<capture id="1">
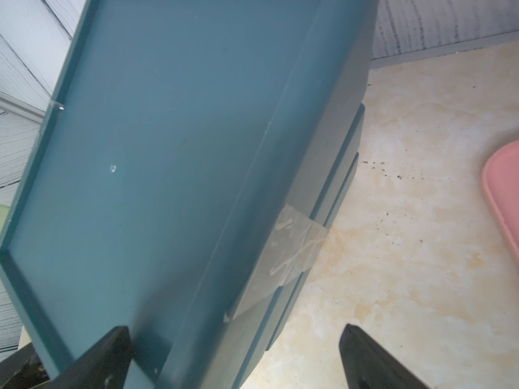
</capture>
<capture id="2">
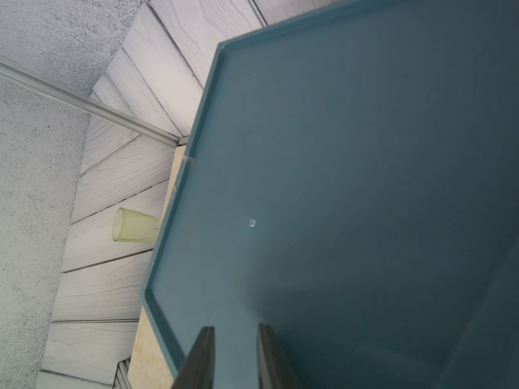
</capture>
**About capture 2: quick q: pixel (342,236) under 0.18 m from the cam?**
yes

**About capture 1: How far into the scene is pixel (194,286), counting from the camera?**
0.081 m

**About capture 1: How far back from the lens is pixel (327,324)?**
0.262 m

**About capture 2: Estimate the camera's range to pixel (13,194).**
0.508 m

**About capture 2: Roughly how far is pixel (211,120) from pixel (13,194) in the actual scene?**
0.691 m

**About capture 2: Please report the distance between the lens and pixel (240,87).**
0.160 m

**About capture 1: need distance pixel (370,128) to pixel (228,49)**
0.249 m

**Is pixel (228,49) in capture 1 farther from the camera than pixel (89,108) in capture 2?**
no

